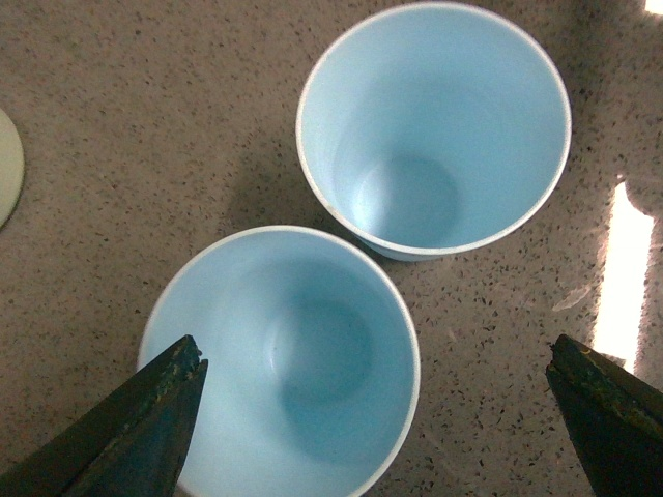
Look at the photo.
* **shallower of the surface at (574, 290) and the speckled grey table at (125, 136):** the surface at (574, 290)
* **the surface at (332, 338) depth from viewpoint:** 192 millimetres
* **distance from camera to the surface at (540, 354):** 183 millimetres
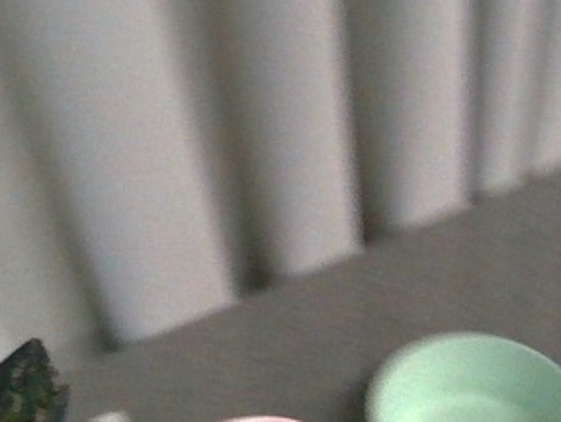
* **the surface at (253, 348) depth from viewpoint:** 577 millimetres
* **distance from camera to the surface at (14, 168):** 491 millimetres
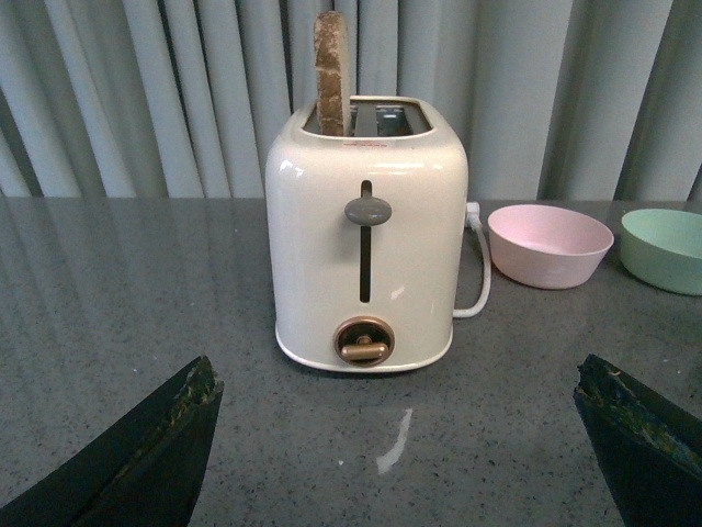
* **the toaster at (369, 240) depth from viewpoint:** 245 millimetres
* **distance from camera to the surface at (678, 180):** 604 millimetres
